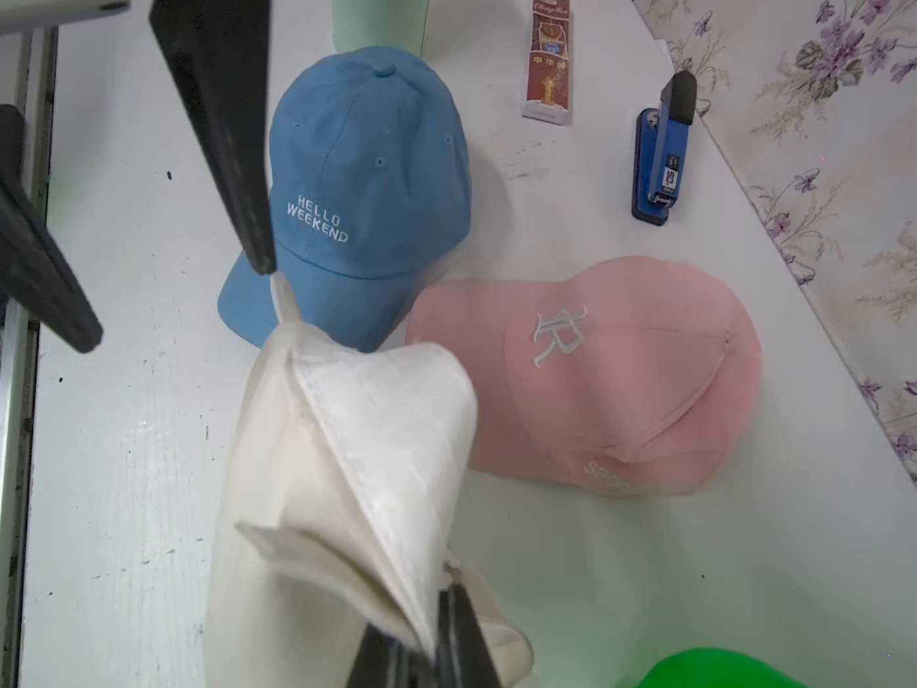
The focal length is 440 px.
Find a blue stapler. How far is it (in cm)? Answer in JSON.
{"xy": [665, 123], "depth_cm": 46.2}
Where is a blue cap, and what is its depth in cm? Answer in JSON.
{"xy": [367, 145], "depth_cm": 30.6}
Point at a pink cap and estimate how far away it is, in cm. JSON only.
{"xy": [612, 363], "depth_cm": 28.9}
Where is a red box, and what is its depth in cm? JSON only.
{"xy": [547, 104], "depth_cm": 49.0}
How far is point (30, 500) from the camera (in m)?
0.306
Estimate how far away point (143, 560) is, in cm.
30.0
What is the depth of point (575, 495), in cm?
35.0
